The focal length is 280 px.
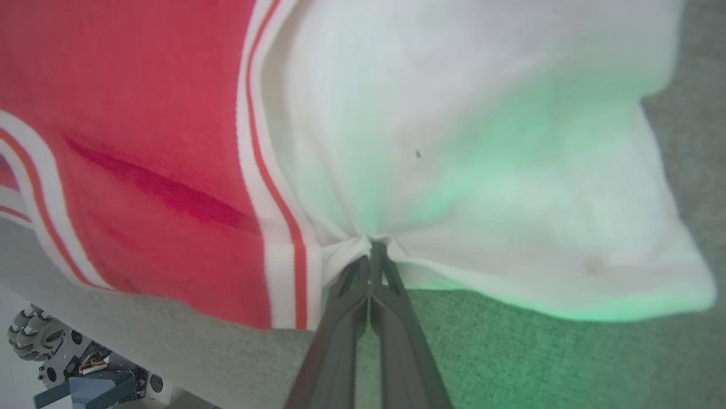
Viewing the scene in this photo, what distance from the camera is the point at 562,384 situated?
3.67 inches

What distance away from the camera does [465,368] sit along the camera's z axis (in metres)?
0.10

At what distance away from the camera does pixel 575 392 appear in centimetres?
9.2

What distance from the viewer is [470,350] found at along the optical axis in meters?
0.10
